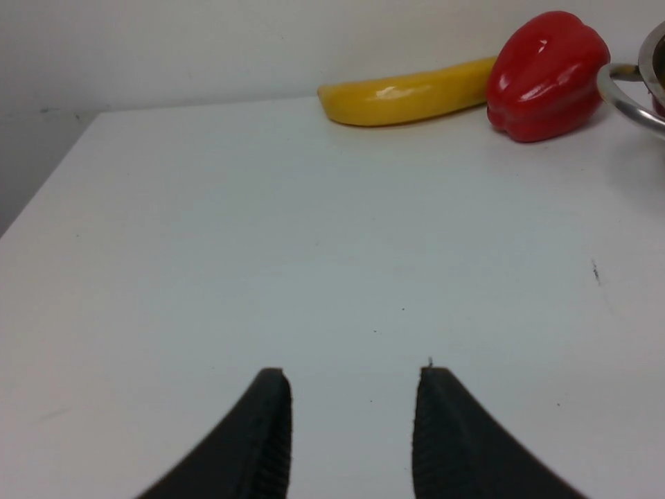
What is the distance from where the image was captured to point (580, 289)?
335 millimetres

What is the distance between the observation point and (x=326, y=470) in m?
0.269

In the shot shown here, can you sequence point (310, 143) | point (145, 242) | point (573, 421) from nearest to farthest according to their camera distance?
point (573, 421)
point (145, 242)
point (310, 143)

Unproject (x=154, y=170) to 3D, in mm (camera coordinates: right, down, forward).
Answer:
(-140, -62, 493)

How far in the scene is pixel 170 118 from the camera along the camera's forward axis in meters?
0.565

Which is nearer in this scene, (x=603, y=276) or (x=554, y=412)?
(x=554, y=412)

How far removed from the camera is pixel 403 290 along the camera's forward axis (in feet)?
1.155

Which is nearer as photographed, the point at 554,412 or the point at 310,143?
the point at 554,412

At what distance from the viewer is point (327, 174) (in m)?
0.459

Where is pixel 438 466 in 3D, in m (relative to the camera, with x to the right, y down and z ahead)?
(0.016, 0.033, 0.095)

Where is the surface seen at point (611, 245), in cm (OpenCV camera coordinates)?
(16.1, -0.2, 36.1)

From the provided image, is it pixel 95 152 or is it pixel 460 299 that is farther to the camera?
pixel 95 152

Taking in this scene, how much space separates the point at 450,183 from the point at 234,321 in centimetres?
18.1

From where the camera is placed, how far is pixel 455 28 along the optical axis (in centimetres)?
51.9

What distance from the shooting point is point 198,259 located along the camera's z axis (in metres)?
0.397

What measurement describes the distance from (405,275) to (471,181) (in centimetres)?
10.6

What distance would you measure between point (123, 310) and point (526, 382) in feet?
0.745

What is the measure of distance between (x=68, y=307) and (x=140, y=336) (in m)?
0.058

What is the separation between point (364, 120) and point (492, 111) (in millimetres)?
101

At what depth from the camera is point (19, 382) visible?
0.332 meters

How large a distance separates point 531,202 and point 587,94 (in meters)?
0.097

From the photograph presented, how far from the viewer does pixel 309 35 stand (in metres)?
0.528

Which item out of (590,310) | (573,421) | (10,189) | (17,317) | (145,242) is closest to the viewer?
(573,421)
